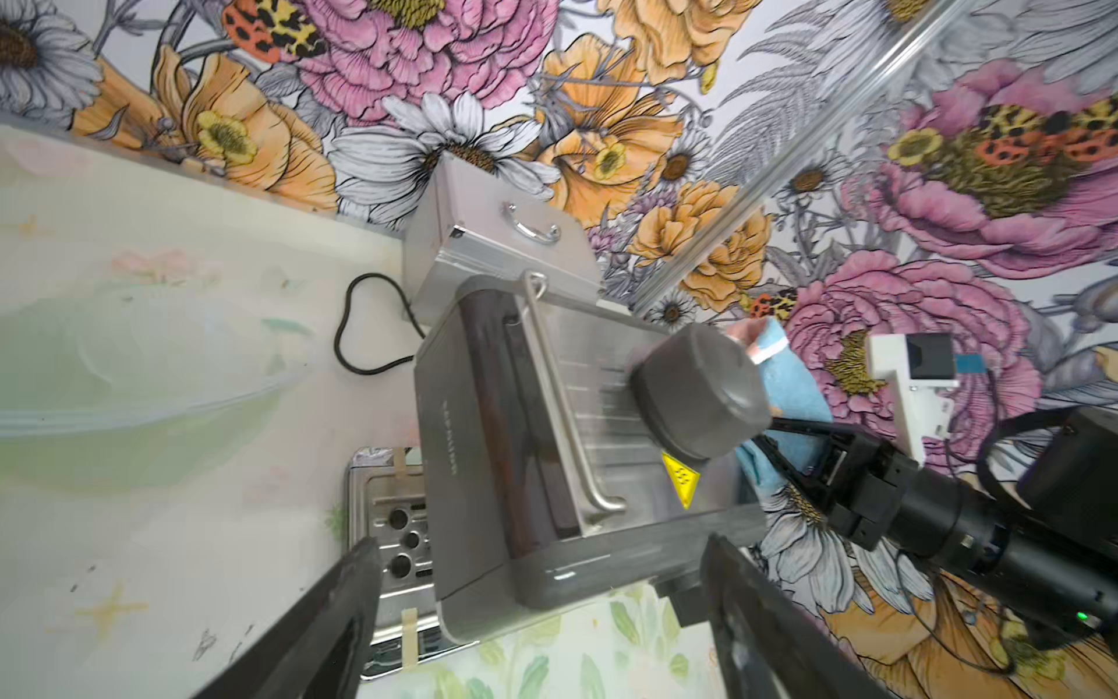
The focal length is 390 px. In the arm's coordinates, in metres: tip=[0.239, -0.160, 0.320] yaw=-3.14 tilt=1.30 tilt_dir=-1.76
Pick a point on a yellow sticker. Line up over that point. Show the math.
Yellow sticker: pixel (685, 476)
Spot straight below the gripper: (300, 685)
Offset right in the picture: about 0.135 m
Offset up in the picture: about 0.078 m
Picture right, in the arm's axes = (cos(yaw), sin(yaw)) = (cos(-3.14), sin(-3.14)) = (-1.000, -0.002)
Picture up, in the arm's axes = (-sin(yaw), cos(yaw)) = (0.002, -1.000)
Move = offset right * picture right + offset up * picture up = 0.135 * (-1.000, -0.002) + 0.078 * (0.002, -1.000) = (-0.135, -0.078) m
New position = tip + move = (0.239, -0.160) + (-0.135, -0.078) = (0.104, -0.238) m
Distance to move = sqrt((-0.135)^2 + (-0.078)^2) = 0.156 m
Already lined up (within 0.02 m)? 0.156 >= 0.02, so no
